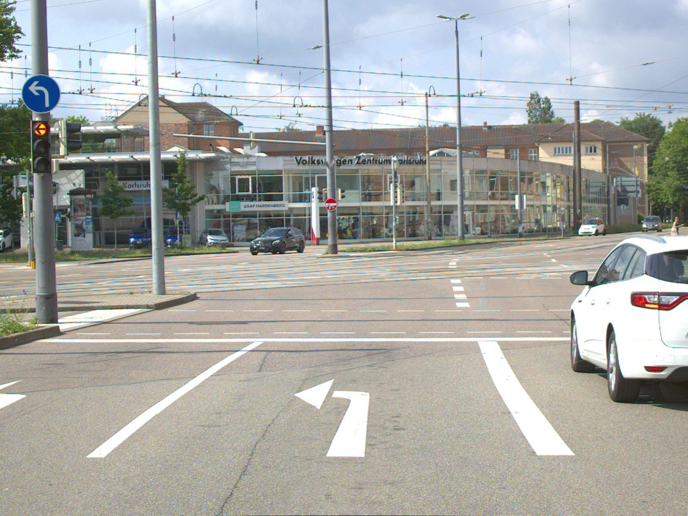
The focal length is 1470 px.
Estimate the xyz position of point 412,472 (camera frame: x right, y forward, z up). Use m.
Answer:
(0.42, 9.08, -1.31)

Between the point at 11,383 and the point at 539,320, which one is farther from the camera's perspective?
the point at 539,320

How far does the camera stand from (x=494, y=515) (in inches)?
307

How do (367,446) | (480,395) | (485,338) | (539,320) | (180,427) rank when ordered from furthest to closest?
(539,320) → (485,338) → (480,395) → (180,427) → (367,446)

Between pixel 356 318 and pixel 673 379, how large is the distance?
13.0 meters

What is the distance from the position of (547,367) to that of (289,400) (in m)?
4.17

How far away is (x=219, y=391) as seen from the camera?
1339 centimetres

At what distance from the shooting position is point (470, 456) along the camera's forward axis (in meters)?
9.78

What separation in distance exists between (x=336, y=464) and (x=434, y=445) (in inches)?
41.8

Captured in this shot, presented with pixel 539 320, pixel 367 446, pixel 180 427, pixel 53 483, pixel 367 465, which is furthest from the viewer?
pixel 539 320

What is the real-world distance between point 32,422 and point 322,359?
19.4ft

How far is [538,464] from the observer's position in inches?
376

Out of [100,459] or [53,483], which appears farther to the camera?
[100,459]

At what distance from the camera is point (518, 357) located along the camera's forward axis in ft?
56.2

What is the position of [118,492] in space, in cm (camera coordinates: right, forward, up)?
(-128, 836, -132)

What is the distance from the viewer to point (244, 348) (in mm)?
18217

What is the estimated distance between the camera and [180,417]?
11600mm

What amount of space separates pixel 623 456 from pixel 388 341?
32.4 feet

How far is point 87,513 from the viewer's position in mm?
7840

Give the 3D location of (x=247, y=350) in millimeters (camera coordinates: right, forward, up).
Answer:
(-1192, 18190, -1130)

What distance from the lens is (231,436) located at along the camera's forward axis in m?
10.7

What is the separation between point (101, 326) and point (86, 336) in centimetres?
202
